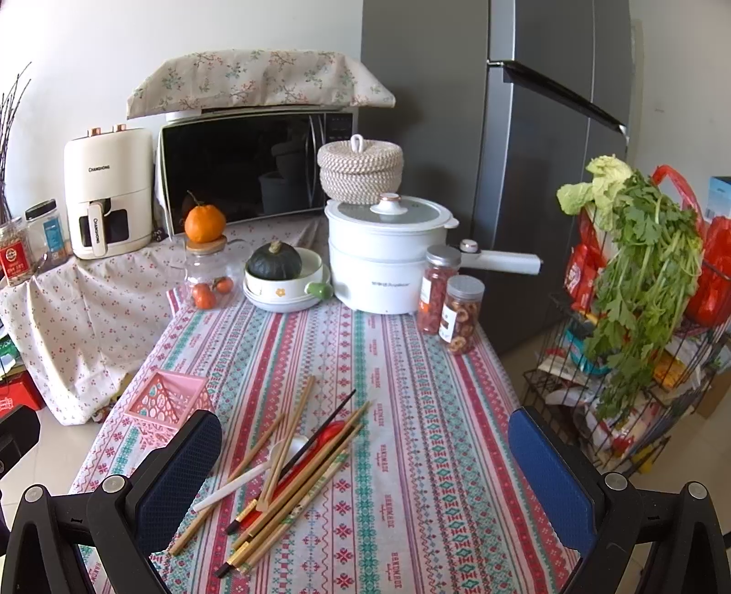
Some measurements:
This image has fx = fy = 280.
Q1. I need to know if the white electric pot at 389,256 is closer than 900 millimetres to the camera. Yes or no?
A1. yes

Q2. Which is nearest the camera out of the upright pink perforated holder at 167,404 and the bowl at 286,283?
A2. The upright pink perforated holder is nearer.

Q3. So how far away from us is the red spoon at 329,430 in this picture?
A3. Looks like 399 millimetres.

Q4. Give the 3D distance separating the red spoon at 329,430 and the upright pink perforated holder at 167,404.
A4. Straight line: 207 millimetres.

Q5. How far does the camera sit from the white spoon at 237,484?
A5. The white spoon at 237,484 sits about 302 millimetres away.

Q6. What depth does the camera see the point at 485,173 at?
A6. Looks like 686 millimetres.

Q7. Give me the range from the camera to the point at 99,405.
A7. I'd say 617 millimetres.

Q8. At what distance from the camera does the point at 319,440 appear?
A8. The point at 319,440 sits about 388 millimetres away.

